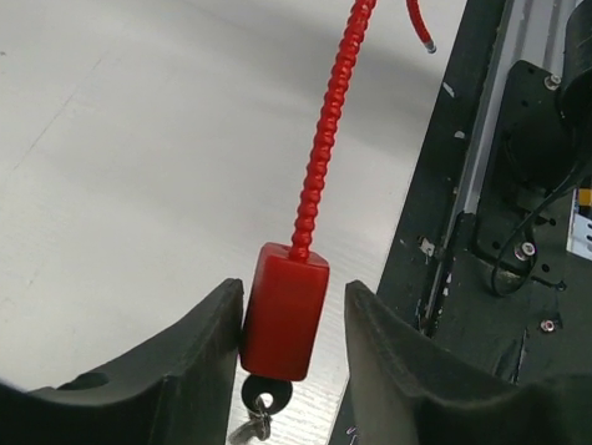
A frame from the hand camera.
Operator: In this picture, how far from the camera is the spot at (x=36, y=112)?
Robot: Somewhere near 31.5 cm.
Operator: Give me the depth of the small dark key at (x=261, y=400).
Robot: Approximately 13.2 cm.
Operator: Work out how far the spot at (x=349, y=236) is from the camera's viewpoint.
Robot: It's about 32.7 cm away.
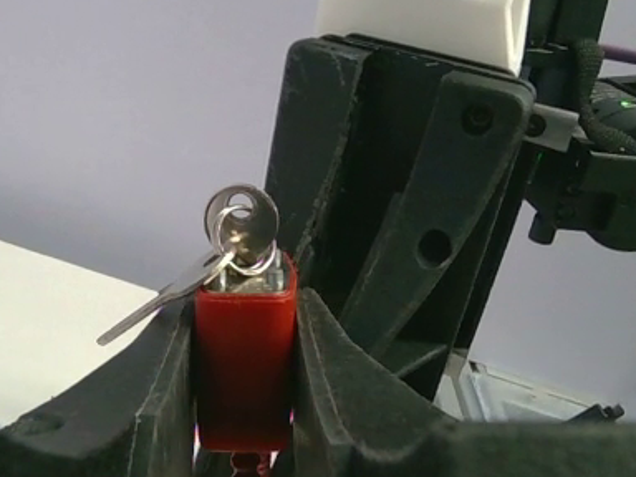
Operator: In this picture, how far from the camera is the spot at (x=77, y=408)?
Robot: Somewhere near 7.9 cm.
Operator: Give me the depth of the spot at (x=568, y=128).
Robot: Approximately 17.0 cm.
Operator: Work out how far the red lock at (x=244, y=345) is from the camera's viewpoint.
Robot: It's about 11.2 cm away.
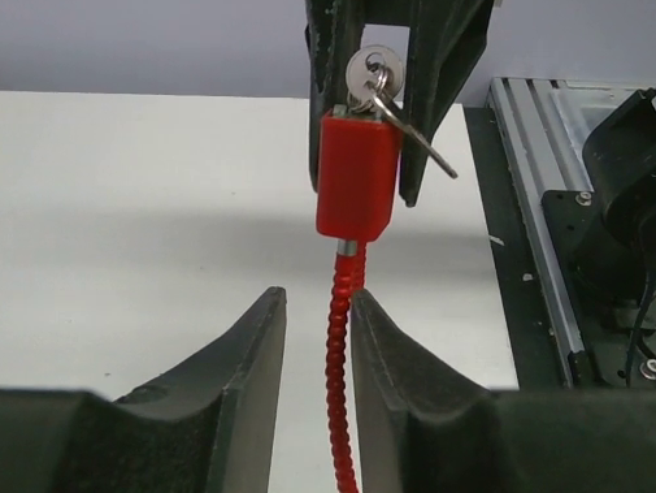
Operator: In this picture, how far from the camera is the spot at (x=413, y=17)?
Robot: Somewhere near 12.6 cm.
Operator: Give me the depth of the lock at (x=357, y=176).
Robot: Approximately 12.1 cm.
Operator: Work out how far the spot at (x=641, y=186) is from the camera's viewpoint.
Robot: It's about 30.4 cm away.
